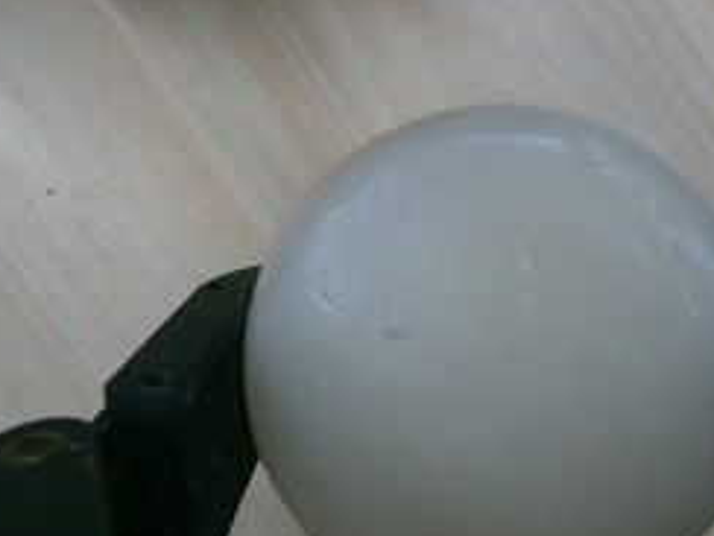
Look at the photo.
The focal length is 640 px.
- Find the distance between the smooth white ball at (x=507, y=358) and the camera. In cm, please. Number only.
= 6.9
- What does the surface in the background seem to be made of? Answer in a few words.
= Light wood or wood-look material
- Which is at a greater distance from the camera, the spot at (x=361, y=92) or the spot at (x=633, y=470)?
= spot at (x=361, y=92)
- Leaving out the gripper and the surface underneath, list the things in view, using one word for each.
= Ball
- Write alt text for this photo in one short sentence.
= A smooth, off-white round object sits beside a black gripper finger over a pale wood-grain surface.
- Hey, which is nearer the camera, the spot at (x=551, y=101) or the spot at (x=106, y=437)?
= spot at (x=106, y=437)
